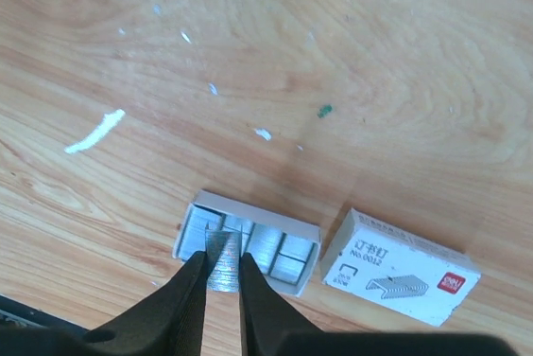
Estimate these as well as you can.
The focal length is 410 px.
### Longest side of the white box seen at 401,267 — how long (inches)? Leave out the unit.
2.2

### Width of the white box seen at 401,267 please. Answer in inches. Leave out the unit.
1.3

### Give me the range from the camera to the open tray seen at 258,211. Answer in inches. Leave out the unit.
6.8

